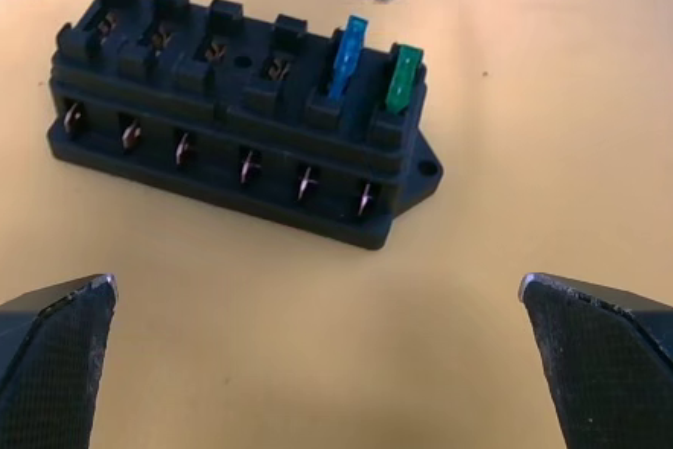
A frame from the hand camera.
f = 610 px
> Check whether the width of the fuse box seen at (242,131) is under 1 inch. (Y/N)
N.
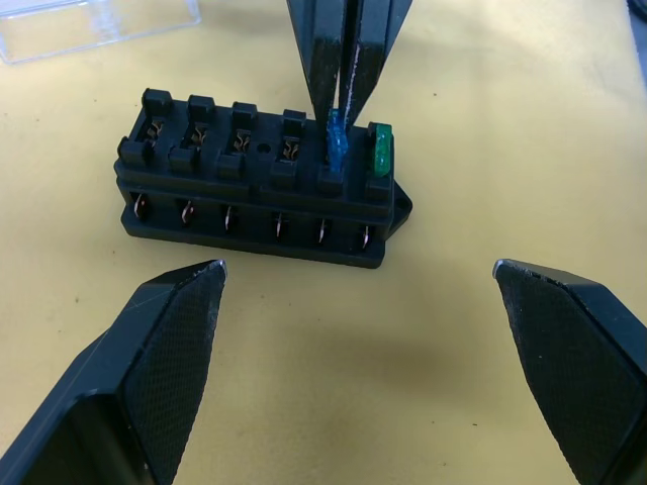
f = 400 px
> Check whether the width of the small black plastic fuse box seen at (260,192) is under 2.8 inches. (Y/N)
Y.
